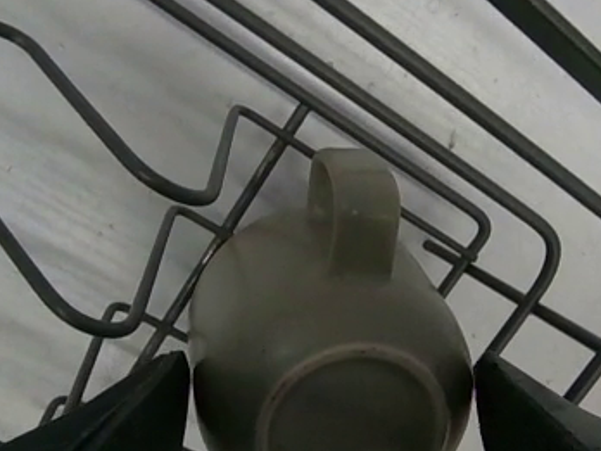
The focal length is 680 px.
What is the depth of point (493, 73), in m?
0.190
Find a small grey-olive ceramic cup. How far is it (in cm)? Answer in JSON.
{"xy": [327, 341], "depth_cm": 11.5}
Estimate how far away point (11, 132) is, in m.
0.174
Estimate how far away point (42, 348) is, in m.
0.195
